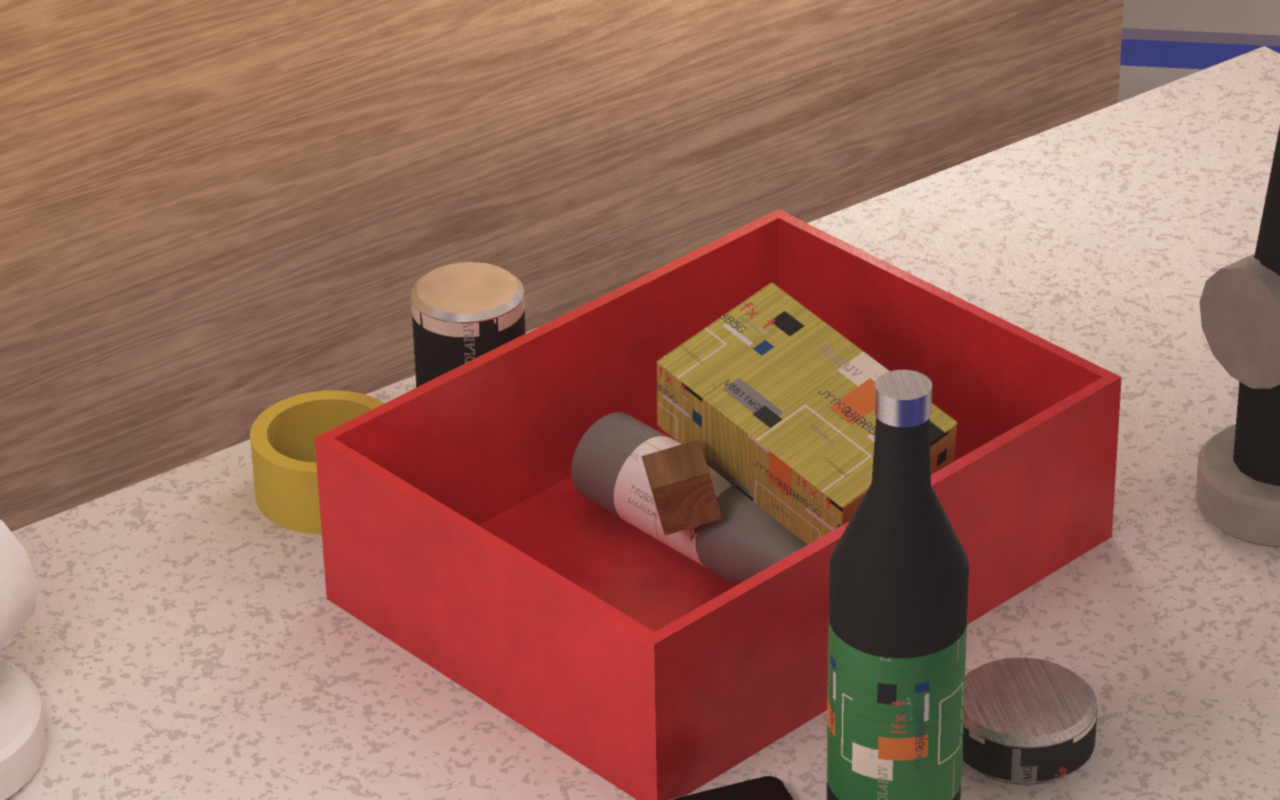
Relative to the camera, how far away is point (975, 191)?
9.107ft

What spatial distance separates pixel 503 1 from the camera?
2.707m

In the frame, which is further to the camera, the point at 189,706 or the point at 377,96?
the point at 377,96

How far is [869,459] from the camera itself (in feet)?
7.430

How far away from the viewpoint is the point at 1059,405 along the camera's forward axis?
2301 mm

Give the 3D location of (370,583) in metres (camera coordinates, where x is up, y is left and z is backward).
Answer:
(-0.112, 0.165, -2.302)

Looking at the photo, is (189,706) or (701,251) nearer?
(189,706)

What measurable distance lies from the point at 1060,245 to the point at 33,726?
0.889 m

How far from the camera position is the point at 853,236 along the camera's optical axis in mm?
2723

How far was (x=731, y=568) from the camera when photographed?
7.608 ft

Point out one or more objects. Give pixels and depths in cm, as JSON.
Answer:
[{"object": "bottle", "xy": [897, 620], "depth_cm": 201.9}, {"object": "cube", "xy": [682, 487], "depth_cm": 228.9}]

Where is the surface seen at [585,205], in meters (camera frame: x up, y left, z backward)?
(0.147, 0.041, -2.842)

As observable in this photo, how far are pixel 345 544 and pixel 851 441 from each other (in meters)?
0.317

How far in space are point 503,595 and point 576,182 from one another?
691 millimetres

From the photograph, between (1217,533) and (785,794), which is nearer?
(785,794)

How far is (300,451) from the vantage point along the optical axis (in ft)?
8.107

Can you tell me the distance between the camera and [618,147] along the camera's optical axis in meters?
2.837

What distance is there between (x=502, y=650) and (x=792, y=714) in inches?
6.91
